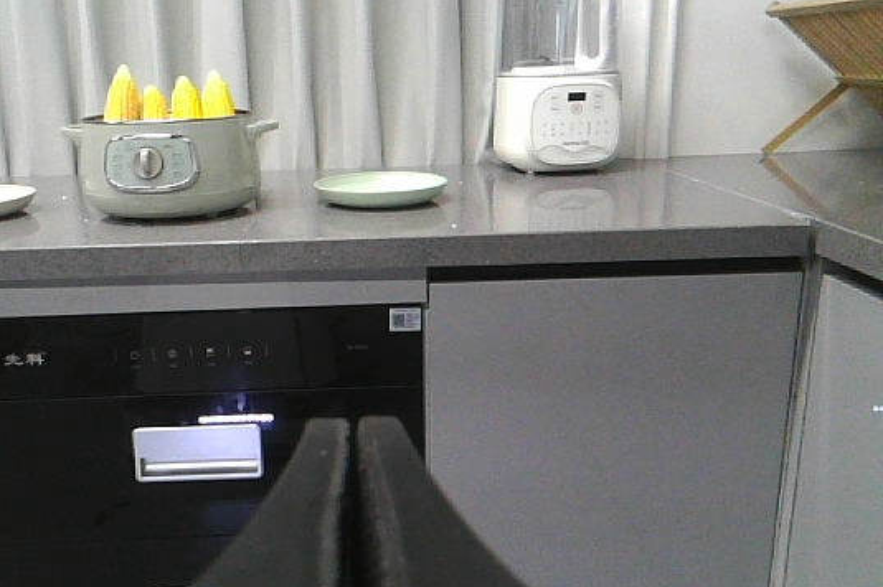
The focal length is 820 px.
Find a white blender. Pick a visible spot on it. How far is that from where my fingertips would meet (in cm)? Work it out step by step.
Where the fingertips would meet: pixel (356, 479), depth ≈ 12.0 cm
White blender: pixel (557, 61), depth ≈ 143.2 cm
Forward = object depth - fingertip depth = 143.2 - 12.0 = 131.2 cm
Right of the fingertips ≈ 34.9 cm
Down from the fingertips ≈ -40.2 cm
Distance = √(forward² + right² + down²) = √(131.2² + 34.9² + (-40.2)²) = 141.6 cm
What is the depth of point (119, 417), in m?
1.054
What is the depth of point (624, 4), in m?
1.519
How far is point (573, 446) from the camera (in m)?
1.069
